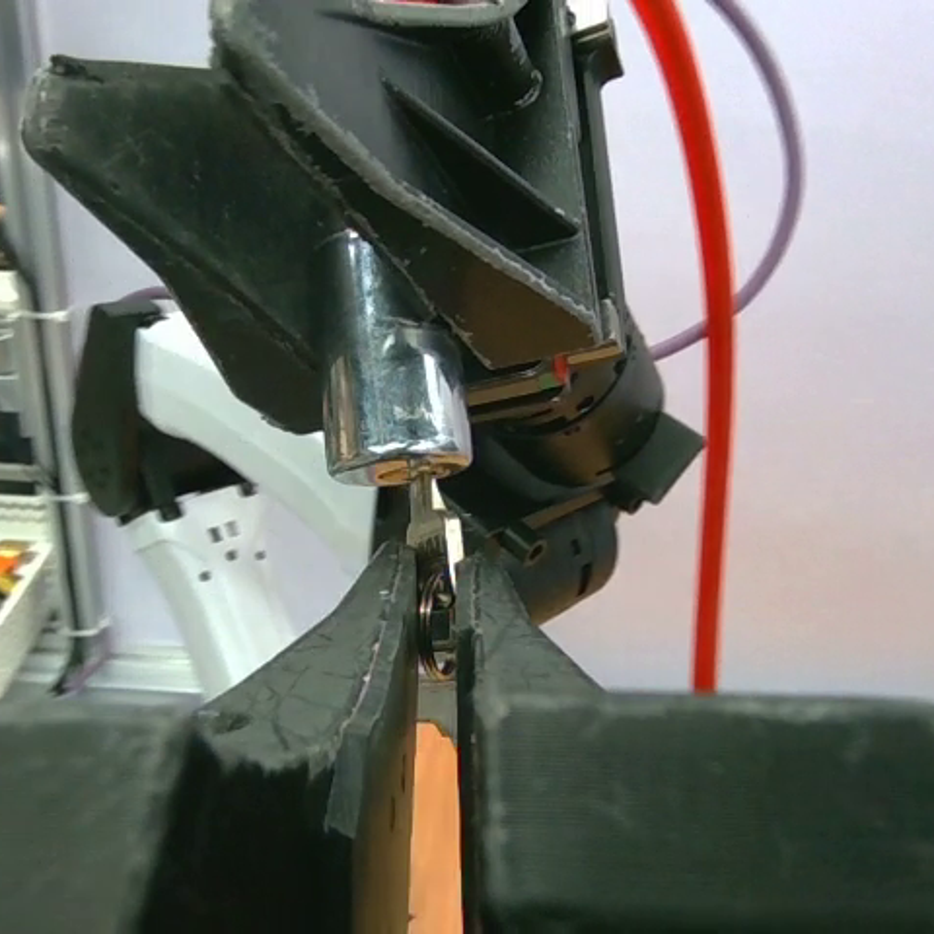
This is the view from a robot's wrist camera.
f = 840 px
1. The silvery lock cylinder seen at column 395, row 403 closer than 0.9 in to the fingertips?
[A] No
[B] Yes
[A] No
